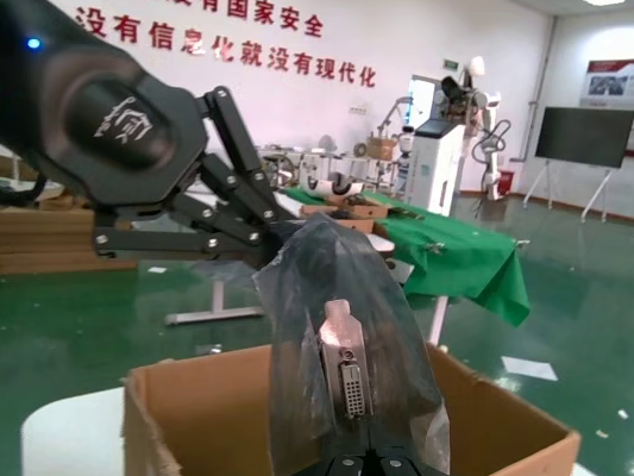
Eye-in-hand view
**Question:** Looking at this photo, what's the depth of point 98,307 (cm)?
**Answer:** Somewhere near 256.1 cm.

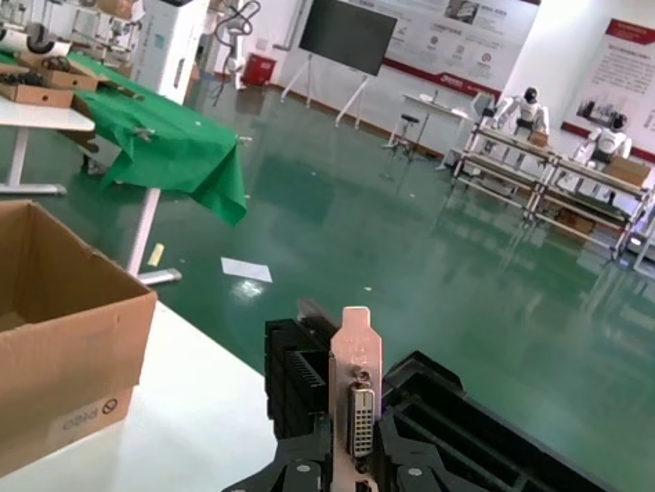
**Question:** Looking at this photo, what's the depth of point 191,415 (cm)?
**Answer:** Somewhere near 65.6 cm.

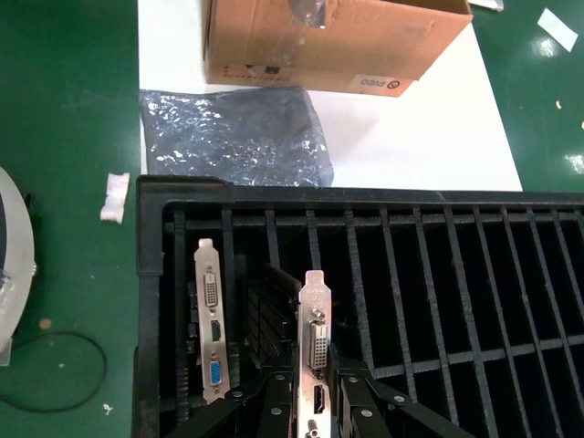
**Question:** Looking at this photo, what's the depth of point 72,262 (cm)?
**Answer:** Somewhere near 99.5 cm.

